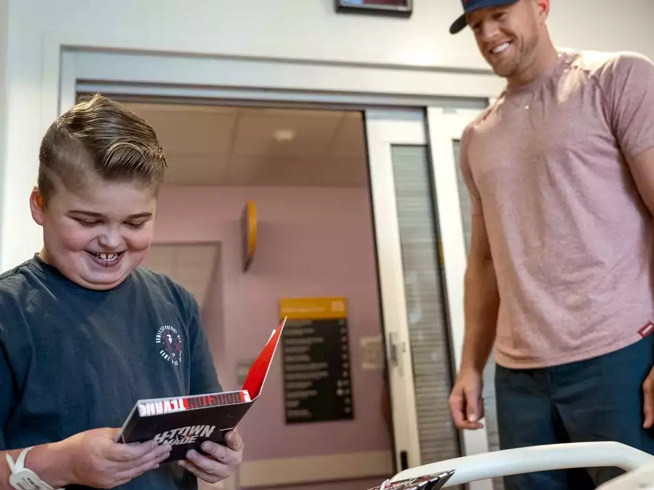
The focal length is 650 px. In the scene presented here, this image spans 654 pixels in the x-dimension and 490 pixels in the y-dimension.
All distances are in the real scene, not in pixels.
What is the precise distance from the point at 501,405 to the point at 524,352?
14 cm

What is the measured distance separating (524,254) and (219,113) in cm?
204

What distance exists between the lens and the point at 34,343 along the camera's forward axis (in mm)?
821

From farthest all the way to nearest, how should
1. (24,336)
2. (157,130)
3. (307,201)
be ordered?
(307,201) → (157,130) → (24,336)

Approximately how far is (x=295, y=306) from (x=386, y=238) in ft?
6.18

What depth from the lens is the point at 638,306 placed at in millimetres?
1120

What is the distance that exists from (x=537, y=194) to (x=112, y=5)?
1326mm

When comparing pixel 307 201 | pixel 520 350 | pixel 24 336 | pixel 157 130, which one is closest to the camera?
pixel 24 336

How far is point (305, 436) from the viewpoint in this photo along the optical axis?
3.60 meters

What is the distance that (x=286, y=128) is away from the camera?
10.7 feet

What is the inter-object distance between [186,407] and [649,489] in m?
0.45

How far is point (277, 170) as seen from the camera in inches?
150

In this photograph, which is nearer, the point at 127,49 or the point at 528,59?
the point at 528,59

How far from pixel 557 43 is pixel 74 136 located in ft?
5.88

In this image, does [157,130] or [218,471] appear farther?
[157,130]

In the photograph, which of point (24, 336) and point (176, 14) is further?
point (176, 14)

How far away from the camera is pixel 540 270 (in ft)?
4.08

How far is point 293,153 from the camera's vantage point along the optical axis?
3601mm

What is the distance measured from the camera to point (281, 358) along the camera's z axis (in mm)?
3692

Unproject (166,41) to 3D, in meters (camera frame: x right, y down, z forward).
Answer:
(-0.46, -0.59, 1.87)

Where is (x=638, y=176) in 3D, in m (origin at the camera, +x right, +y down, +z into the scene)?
(0.55, -0.12, 1.16)

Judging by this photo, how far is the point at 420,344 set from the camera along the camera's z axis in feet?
6.53

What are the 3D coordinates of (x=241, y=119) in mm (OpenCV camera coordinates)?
(-406, -596, 3092)
